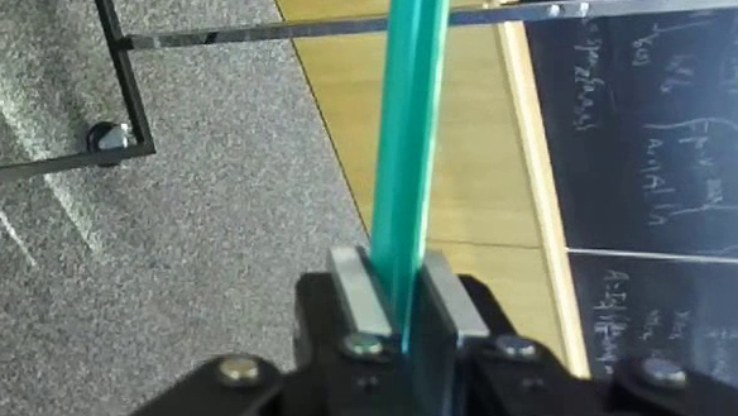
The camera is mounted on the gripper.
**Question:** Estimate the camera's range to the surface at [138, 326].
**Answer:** 2038 mm

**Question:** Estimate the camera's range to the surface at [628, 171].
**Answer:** 2708 mm

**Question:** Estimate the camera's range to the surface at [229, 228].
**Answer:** 2405 mm

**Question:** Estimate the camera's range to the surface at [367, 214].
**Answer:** 3226 mm

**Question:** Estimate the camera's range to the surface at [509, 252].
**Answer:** 3097 mm

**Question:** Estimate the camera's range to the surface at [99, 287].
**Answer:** 1893 mm

